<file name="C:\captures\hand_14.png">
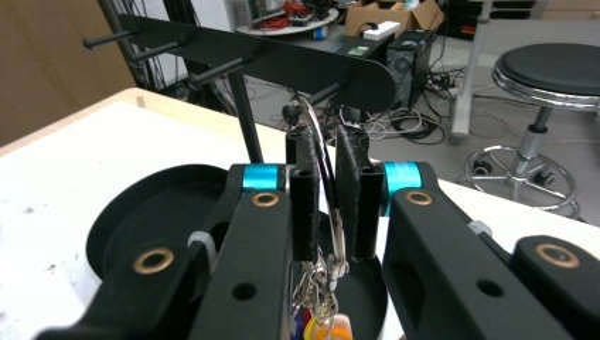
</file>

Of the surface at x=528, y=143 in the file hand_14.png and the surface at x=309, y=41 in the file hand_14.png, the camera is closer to the surface at x=528, y=143 in the file hand_14.png.
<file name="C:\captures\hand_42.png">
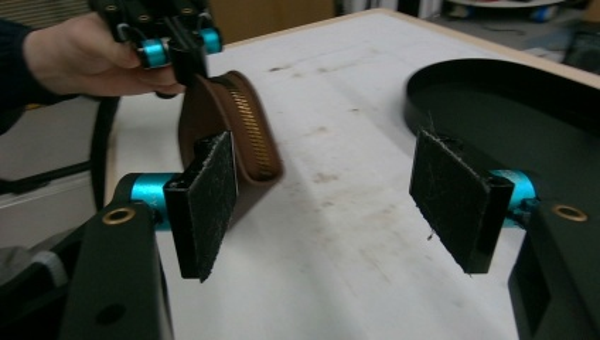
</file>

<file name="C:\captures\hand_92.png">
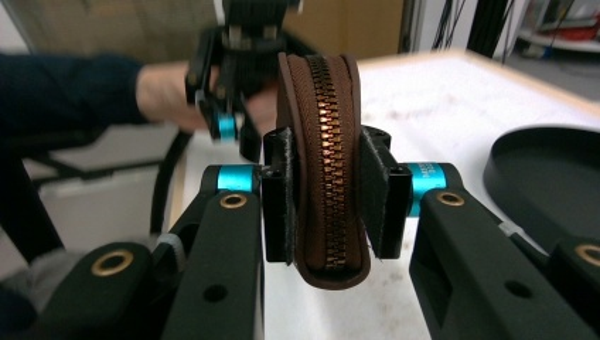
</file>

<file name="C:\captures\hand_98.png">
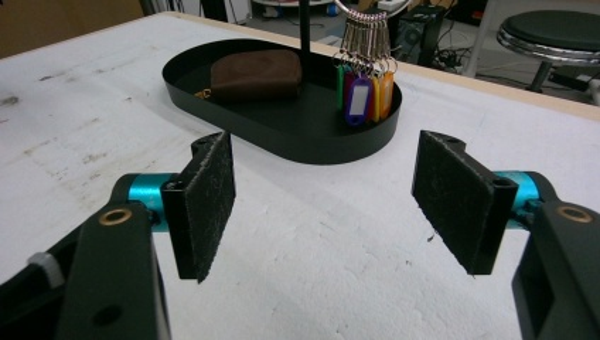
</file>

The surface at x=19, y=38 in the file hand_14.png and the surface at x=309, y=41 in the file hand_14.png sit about 1.98 m from each other.
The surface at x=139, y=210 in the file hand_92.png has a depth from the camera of 1.32 m.
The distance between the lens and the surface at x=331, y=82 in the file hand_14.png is 0.15 m.
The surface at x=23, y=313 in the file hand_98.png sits 0.06 m from the camera.
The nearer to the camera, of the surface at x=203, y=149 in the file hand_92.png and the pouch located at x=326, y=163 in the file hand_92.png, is the pouch located at x=326, y=163 in the file hand_92.png.
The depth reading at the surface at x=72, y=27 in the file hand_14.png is 1.51 m.
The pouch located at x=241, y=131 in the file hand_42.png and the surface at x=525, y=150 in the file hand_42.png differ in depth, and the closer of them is the pouch located at x=241, y=131 in the file hand_42.png.
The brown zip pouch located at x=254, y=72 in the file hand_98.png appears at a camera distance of 0.35 m.
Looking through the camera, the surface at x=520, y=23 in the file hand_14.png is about 1.34 m away.
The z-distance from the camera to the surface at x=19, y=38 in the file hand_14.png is 1.38 m.
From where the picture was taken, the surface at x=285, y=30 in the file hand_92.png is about 0.24 m away.
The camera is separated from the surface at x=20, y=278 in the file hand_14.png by 0.30 m.
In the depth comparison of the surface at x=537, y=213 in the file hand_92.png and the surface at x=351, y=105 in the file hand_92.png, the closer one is the surface at x=351, y=105 in the file hand_92.png.
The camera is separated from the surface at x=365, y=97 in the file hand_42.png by 0.37 m.
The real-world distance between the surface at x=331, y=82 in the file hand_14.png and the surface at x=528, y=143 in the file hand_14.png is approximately 1.03 m.
